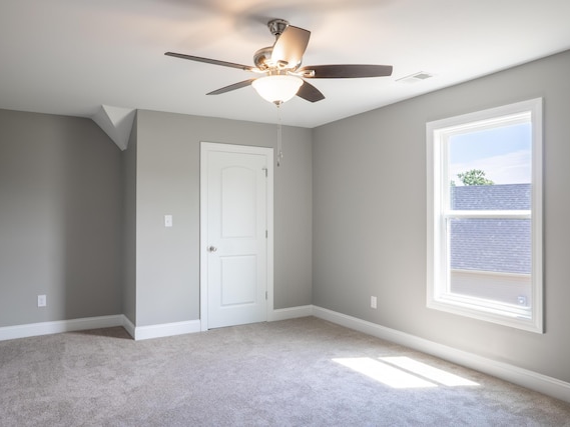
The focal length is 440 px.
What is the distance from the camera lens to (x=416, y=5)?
2294 millimetres

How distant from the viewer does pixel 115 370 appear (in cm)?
356

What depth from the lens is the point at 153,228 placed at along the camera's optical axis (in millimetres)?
4549

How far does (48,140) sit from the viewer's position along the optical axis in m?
4.72

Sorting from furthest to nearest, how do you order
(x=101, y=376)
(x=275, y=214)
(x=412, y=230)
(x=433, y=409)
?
(x=275, y=214) > (x=412, y=230) > (x=101, y=376) > (x=433, y=409)

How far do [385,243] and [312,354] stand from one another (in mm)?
1319

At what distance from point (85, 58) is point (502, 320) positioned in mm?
3570

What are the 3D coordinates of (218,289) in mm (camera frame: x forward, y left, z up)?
(4917, 740, -852)

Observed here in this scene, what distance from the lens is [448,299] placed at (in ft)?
12.5

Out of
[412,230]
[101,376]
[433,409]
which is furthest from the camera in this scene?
[412,230]

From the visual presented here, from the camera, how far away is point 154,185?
180 inches

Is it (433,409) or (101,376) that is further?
(101,376)

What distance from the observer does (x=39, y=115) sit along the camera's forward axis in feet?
15.3

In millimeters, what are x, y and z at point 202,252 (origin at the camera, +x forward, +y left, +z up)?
(4808, 899, -427)

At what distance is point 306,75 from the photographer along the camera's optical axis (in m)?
2.48

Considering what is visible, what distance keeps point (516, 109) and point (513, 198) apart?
66cm

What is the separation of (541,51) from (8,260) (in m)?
5.06

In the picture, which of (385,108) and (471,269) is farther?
(385,108)

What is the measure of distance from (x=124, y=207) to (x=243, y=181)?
1395mm

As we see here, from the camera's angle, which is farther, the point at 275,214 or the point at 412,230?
the point at 275,214

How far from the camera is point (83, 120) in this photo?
489 cm

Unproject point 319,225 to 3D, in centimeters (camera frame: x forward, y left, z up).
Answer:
(544, -42, -15)

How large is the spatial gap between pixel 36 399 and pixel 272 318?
2.71 meters
